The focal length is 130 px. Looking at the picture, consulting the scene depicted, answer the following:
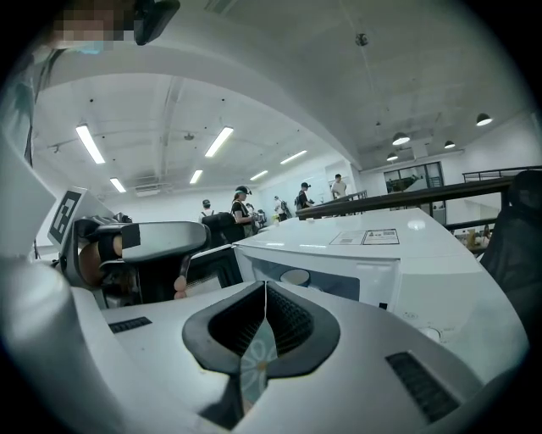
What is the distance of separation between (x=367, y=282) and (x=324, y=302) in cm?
9.1

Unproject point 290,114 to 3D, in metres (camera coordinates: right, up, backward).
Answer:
(0.245, 1.234, -1.283)

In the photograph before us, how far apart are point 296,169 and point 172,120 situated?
4474 millimetres

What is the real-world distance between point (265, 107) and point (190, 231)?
3680 millimetres

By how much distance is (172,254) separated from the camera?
89 millimetres

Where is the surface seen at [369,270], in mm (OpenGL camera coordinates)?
(108, -58, -112)

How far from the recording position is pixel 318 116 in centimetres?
154.0

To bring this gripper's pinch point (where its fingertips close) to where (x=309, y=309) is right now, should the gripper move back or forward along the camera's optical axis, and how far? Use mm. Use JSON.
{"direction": "back", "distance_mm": 44}

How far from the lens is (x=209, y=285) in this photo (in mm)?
298

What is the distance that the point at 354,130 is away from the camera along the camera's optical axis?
3161 mm

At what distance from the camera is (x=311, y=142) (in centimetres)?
442.1

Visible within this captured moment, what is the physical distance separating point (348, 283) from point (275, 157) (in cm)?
551.9

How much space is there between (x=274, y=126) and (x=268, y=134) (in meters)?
0.387

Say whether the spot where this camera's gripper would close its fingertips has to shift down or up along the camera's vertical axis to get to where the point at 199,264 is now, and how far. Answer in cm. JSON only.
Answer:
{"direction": "down", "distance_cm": 6.1}

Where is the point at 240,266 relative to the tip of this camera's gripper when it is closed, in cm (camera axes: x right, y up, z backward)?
(-7.3, -8.1, -22.4)

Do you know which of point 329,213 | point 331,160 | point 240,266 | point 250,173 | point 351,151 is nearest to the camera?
point 240,266

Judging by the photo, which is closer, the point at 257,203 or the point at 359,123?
the point at 359,123

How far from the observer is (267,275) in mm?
408

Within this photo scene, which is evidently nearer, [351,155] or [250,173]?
[351,155]

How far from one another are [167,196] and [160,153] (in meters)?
2.077

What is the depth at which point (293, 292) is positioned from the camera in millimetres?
84

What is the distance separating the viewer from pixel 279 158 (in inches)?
200.35

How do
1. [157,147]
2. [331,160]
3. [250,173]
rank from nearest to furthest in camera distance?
[157,147] → [331,160] → [250,173]

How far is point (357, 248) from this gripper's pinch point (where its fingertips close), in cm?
11.8

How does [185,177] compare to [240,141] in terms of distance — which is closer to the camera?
[240,141]

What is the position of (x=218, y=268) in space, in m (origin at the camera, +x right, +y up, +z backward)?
(-0.133, -0.132, -0.306)

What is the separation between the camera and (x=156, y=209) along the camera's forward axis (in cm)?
421.8
